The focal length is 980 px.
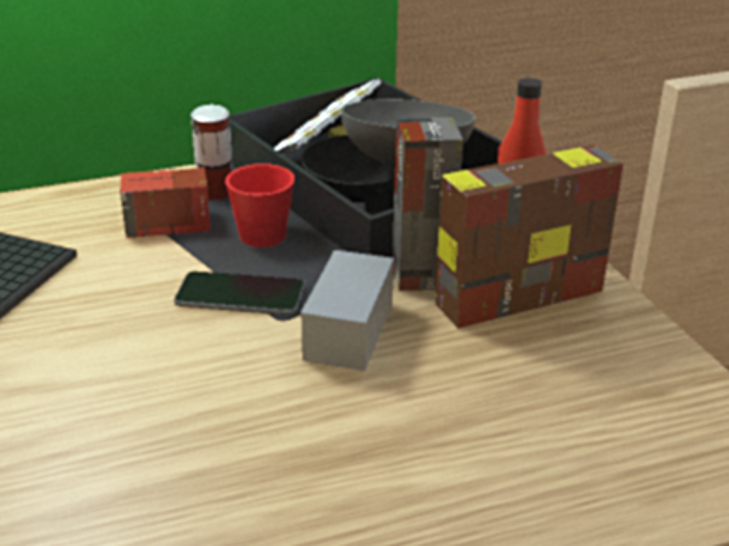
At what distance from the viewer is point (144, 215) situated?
52.37 inches

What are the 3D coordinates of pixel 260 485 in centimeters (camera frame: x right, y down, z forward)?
(-10.1, 20.5, 94.7)

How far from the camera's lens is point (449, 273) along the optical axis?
115.9 centimetres

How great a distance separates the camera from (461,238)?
1.112 meters

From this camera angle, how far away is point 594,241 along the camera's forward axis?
47.05 inches

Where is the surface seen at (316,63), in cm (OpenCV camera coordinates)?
(-9.1, -40.0, 186.2)

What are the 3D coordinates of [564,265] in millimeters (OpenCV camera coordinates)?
(240, -10, 1193)

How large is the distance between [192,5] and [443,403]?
38.78 inches

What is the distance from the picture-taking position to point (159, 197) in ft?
4.331

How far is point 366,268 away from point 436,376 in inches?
6.12

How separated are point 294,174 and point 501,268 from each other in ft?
1.202

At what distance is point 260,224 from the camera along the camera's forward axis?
4.269 ft

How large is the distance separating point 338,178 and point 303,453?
0.598 meters

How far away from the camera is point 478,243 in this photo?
1.118 metres

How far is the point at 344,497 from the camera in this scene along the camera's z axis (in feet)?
3.072

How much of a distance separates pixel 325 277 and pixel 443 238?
146mm

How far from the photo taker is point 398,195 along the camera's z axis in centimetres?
119.9
